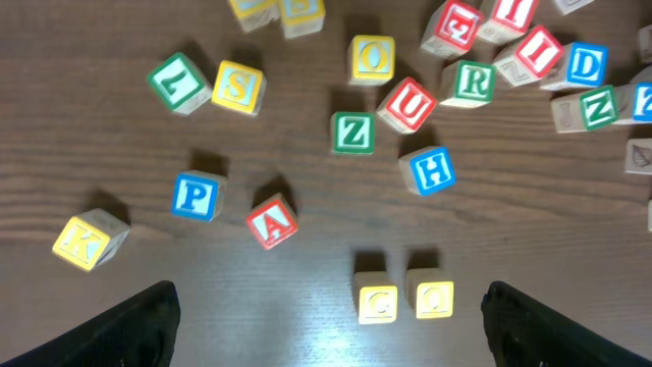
Prompt: Which direction should a lid resting on the yellow block @ (83, 241) be shifted in the image to cover the yellow cube @ (240, 83) instead, left or right?
Response: Right

Prompt: Which of the yellow block @ (83, 241) or the yellow cube @ (240, 83) survives longer if the picture is cropped downward from its top?
Response: The yellow block

Prompt: If this image were projected onto a see-through screen, is the yellow block @ (83, 241) on the right or left for viewers on the projector's side?
Response: Left

Prompt: Going from the bottom of the image toward the top, which do you get to later: the yellow block @ (83, 241) or the yellow cube @ (240, 83)?
Response: The yellow cube

